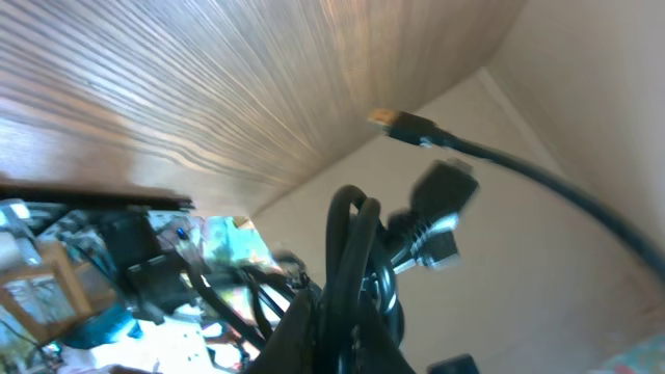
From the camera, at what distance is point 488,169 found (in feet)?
2.966

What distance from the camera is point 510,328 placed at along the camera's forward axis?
33.81 inches

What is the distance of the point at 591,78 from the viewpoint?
615 mm

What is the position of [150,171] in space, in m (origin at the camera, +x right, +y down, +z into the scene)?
(-0.242, -0.022, 0.444)

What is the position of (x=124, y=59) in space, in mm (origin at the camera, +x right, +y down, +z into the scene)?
(-168, -104, 269)

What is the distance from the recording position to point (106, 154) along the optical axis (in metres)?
0.361

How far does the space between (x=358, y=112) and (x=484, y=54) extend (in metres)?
0.370

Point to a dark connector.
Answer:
(445, 195)

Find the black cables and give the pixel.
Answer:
[353, 244]

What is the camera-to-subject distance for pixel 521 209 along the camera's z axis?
882 millimetres

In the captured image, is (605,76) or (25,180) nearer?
(25,180)

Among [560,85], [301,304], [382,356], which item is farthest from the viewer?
[560,85]

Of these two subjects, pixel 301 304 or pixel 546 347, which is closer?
pixel 301 304

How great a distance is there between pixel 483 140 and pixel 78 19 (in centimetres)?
90.2

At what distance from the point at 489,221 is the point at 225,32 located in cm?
81.4

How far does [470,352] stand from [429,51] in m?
0.746

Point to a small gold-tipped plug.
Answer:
[400,123]

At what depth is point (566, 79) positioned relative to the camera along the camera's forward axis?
0.672 metres

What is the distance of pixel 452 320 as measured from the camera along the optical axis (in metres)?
0.882

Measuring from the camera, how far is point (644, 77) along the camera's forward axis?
522 mm
